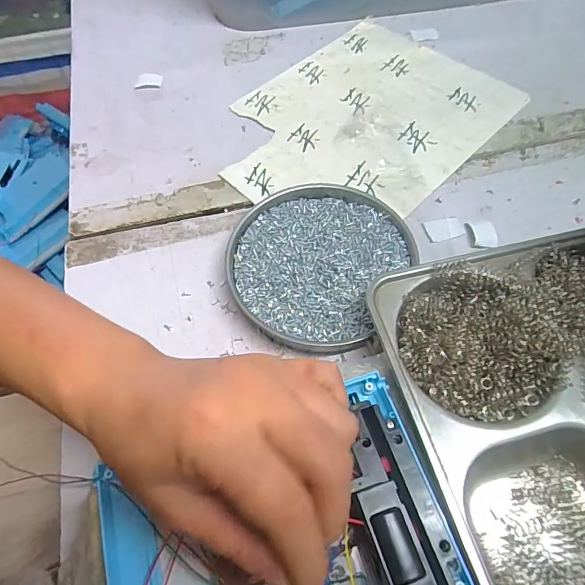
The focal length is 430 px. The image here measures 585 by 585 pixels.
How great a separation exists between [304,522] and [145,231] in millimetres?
273

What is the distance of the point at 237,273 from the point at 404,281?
120mm

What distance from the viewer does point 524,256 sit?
0.288m

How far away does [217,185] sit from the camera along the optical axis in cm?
37.5

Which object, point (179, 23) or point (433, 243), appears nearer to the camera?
point (433, 243)

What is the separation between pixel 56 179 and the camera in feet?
2.514

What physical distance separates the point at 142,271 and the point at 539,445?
297 mm

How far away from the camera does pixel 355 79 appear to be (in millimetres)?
443

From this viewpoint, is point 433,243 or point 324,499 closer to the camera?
point 324,499

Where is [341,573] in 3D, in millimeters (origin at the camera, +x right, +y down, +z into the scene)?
(24, 137, 208)

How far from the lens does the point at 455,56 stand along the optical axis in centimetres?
46.3

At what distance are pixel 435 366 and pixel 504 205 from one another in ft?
0.614

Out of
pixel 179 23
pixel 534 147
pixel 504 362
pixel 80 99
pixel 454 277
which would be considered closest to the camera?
pixel 504 362

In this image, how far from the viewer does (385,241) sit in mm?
327

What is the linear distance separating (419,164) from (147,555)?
347 mm

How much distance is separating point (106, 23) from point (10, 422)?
46.0cm

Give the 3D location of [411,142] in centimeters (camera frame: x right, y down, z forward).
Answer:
(10.8, -13.7, 39.2)

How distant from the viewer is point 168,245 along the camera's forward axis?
13.80 inches

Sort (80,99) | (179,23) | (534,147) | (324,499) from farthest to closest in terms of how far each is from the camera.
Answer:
(179,23) → (80,99) → (534,147) → (324,499)

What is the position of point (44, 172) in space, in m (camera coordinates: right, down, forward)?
(-0.452, -0.220, 0.782)

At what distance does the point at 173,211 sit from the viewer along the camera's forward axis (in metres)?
0.360

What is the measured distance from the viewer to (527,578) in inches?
9.00

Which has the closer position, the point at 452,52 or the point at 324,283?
the point at 324,283
